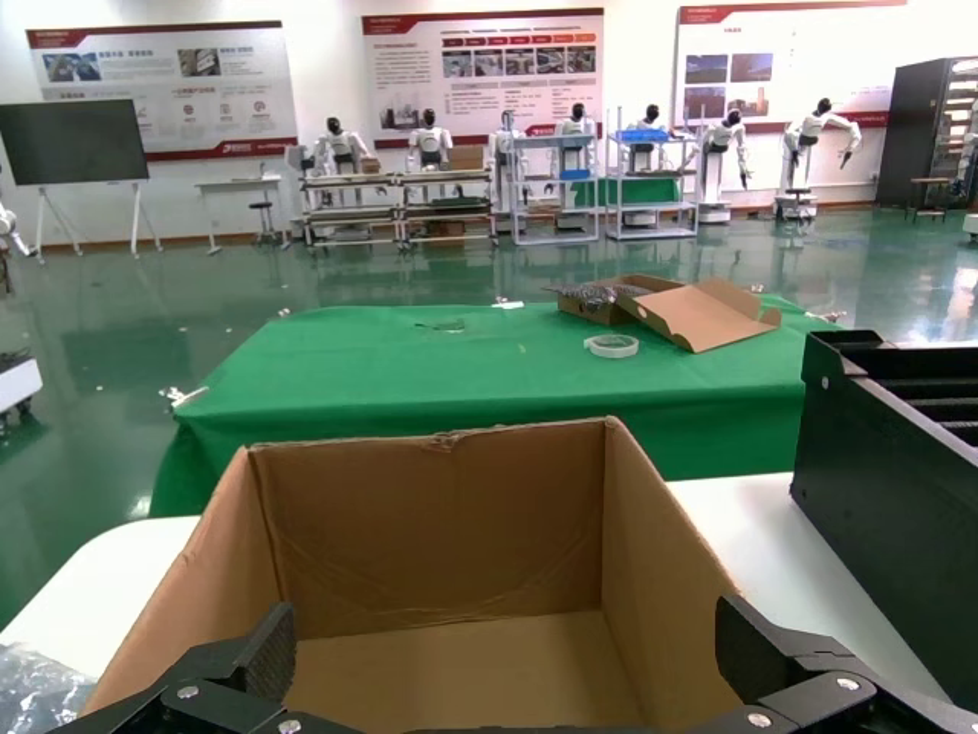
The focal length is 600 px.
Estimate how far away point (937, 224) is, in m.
6.05
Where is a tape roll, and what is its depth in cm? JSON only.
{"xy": [612, 346], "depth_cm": 107.7}
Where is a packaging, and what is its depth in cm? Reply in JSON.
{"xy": [28, 690], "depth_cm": 40.4}
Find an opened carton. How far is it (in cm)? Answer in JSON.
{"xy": [696, 314], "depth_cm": 115.2}
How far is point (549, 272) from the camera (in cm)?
528.8
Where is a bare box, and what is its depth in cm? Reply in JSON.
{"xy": [445, 522], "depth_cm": 40.8}
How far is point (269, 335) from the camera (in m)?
1.24
